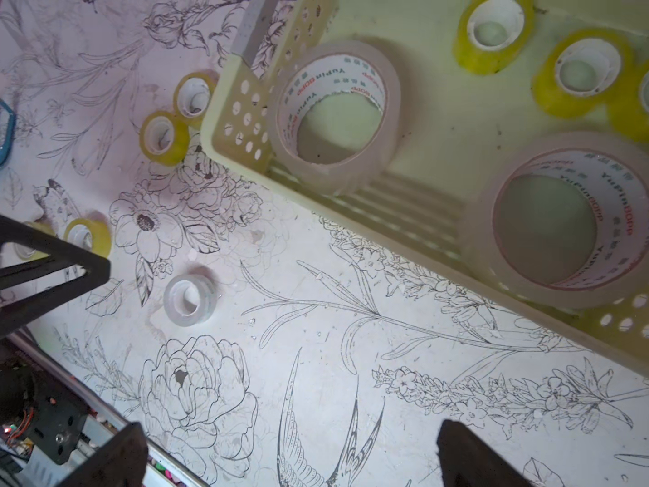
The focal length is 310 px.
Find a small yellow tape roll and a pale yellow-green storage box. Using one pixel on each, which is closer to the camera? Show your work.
Small yellow tape roll: at (163, 135), depth ≈ 31.0 cm
Pale yellow-green storage box: at (469, 118), depth ≈ 23.5 cm
Depths: 23.5 < 31.0
Closer to the camera: pale yellow-green storage box
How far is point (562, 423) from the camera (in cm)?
21.8
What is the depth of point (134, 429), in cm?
9.1
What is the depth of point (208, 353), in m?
0.300
